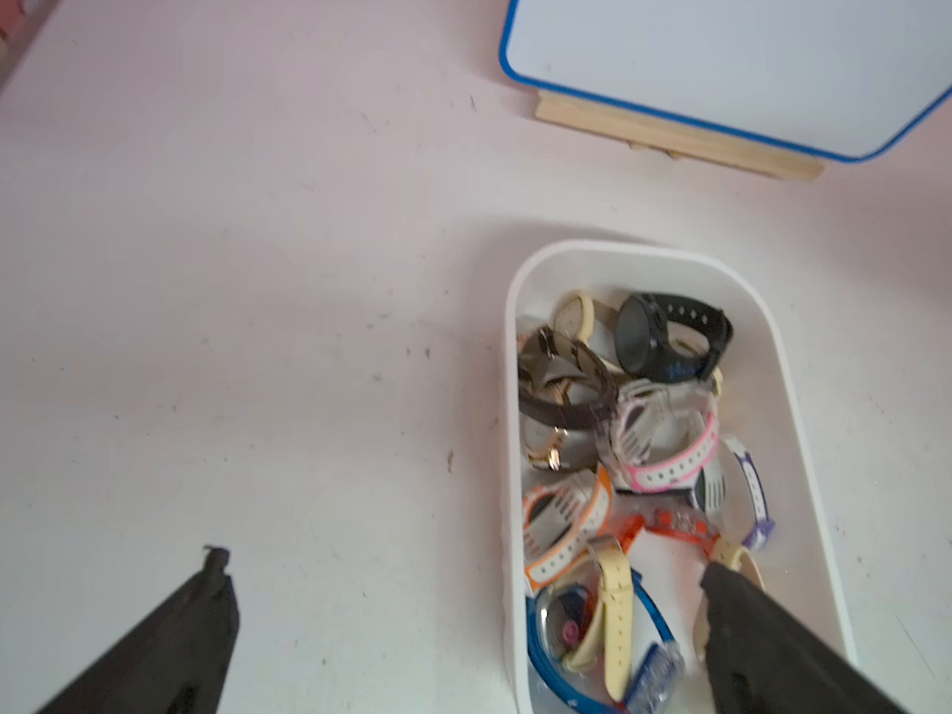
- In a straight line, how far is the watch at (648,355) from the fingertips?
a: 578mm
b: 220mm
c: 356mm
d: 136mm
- b
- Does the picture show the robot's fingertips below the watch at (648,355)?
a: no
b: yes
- b
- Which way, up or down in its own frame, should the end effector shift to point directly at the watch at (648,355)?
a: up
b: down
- b
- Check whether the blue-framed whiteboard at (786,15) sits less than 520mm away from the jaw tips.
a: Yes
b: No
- a
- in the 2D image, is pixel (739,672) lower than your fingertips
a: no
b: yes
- b
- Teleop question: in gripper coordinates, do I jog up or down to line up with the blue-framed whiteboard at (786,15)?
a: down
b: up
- b
